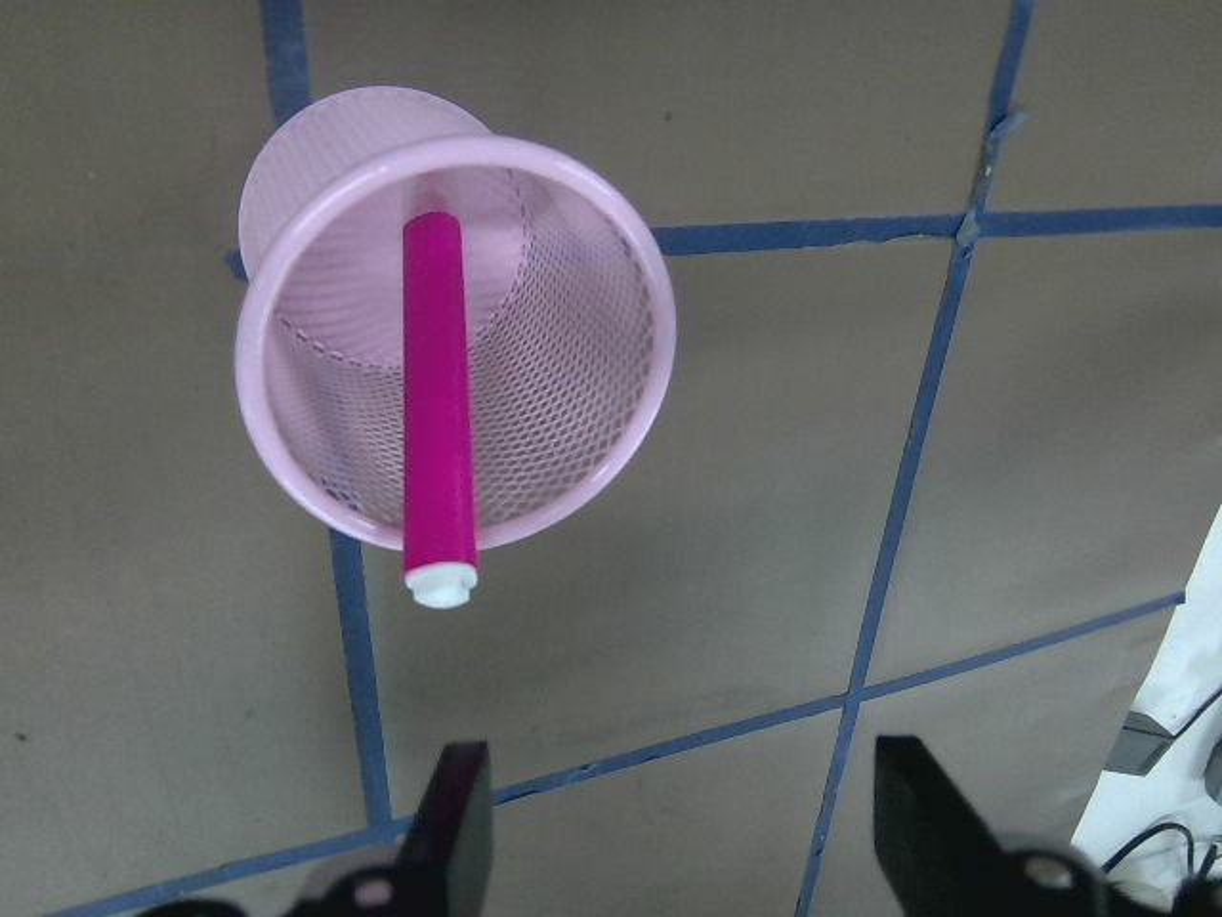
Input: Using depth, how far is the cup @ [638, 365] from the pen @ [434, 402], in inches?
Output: ~1.8 in.
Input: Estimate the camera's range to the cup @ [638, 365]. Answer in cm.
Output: ~20.4 cm.
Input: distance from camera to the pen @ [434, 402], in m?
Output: ~0.195 m.
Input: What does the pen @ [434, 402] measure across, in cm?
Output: ~1.4 cm.
